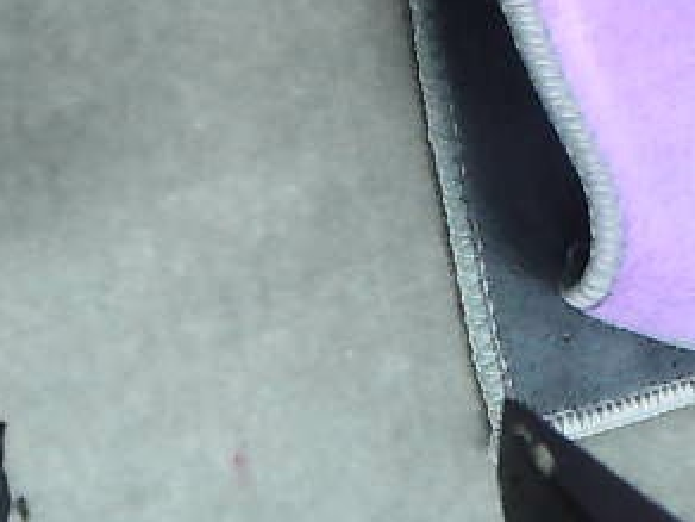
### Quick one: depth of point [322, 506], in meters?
0.234

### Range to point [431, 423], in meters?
0.243

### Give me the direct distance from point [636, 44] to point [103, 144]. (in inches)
4.3

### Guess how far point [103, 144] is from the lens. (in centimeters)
20.6

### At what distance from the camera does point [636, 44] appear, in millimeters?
224

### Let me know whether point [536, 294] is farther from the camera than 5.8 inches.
yes

